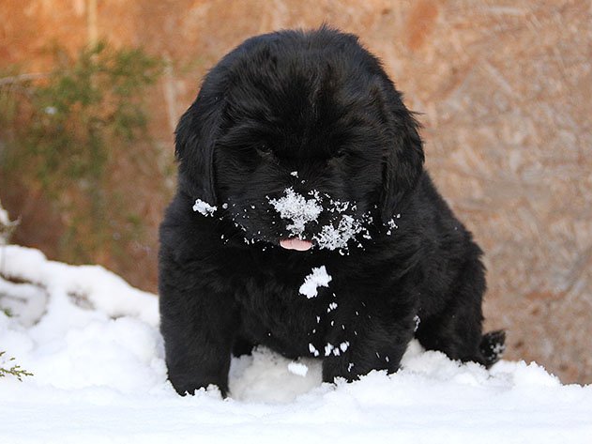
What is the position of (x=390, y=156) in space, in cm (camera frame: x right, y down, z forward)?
(29, -20, 236)

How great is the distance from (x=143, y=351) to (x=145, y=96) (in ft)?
8.21

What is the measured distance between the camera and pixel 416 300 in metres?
2.57

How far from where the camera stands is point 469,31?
4257 mm

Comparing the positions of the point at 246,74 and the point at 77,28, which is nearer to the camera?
the point at 246,74

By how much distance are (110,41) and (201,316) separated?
3.03 m

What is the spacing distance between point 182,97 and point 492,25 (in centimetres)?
200

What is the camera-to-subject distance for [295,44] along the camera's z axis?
7.75 ft

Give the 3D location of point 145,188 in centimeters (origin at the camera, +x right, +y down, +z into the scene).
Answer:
(-101, -23, 528)

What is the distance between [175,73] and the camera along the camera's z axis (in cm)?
495

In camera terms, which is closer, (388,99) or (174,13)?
(388,99)

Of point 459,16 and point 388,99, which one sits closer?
point 388,99

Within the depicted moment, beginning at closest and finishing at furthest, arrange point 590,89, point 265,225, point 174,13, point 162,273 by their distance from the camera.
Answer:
point 265,225 < point 162,273 < point 590,89 < point 174,13

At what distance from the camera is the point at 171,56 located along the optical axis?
502 cm

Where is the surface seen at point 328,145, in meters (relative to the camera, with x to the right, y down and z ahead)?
(0.09, -0.21, 2.20)

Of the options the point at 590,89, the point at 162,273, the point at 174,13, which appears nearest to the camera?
the point at 162,273

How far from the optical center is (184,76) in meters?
5.00

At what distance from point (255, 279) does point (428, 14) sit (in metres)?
2.48

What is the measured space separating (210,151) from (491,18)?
243 centimetres

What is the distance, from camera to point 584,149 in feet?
13.3

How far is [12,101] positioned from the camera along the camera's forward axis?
4502 millimetres

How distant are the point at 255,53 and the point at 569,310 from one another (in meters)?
2.66

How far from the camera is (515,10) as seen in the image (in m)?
4.10
